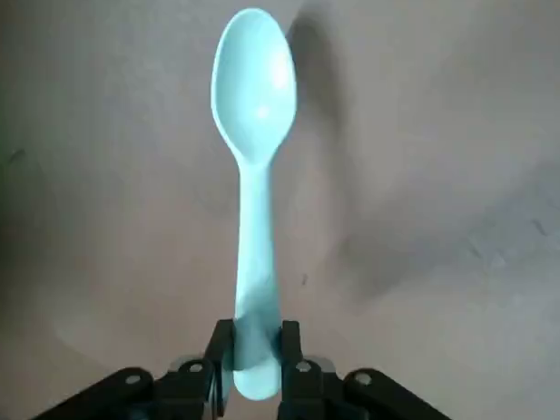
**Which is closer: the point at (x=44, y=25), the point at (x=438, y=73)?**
the point at (x=438, y=73)

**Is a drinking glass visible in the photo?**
No, there is none visible.

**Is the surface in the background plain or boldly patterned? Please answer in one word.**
Plain

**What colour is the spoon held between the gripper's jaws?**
The spoon is a pale mint or light turquoise colour.

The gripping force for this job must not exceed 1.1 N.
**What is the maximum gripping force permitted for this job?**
1.1 N

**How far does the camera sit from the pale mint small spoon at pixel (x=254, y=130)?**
roughly 135 mm

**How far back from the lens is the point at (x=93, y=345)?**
roughly 322 mm

